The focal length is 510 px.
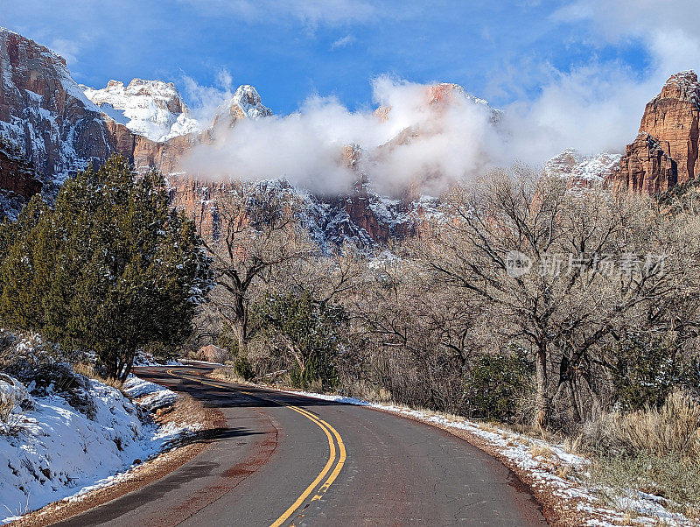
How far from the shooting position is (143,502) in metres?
7.31

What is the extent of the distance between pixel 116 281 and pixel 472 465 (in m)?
13.3

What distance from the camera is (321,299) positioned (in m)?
30.8

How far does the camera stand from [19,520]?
6938 millimetres

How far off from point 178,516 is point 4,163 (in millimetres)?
37362

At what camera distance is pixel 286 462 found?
9.62 meters

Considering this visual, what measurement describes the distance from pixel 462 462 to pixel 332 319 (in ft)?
58.1

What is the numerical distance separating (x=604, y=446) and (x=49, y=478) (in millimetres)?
11151

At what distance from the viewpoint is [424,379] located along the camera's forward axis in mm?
23516

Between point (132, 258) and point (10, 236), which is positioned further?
point (10, 236)

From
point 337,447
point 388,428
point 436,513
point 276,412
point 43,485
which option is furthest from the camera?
point 276,412

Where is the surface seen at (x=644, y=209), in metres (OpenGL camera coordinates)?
(11.25, 2.06, -19.33)

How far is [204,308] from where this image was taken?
167ft

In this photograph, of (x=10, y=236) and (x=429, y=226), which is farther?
(x=10, y=236)

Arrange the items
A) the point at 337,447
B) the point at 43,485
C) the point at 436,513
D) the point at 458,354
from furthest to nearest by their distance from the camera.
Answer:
1. the point at 458,354
2. the point at 337,447
3. the point at 43,485
4. the point at 436,513

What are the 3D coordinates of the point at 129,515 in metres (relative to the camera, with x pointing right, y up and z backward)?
(-2.90, -3.32, -6.67)

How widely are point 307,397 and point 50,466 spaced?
13819mm

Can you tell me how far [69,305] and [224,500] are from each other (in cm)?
1218

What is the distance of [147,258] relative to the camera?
18.0 meters

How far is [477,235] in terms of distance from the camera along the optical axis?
1773 cm

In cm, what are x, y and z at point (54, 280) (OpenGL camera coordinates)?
(-965, -56, -1653)

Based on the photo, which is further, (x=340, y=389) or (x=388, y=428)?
(x=340, y=389)

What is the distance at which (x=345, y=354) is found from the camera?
26.7m
